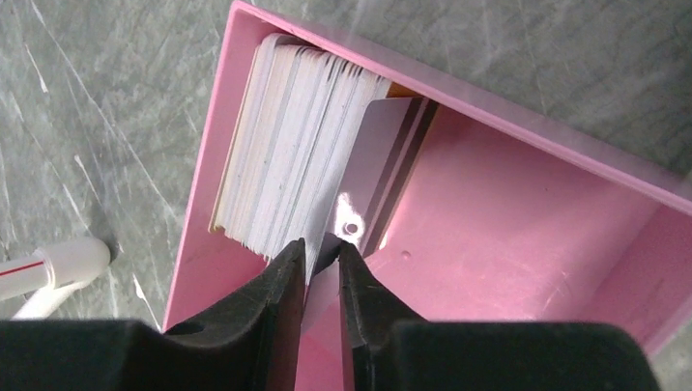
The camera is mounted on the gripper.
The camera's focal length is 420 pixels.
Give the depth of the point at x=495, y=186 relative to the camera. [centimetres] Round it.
17cm.
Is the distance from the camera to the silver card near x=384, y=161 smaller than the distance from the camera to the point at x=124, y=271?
Yes.
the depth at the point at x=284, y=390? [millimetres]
91mm.
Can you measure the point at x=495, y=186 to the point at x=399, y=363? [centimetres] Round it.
15cm.
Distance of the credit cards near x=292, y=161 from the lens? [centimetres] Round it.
15cm.
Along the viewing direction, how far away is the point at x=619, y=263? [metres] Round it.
0.15m.
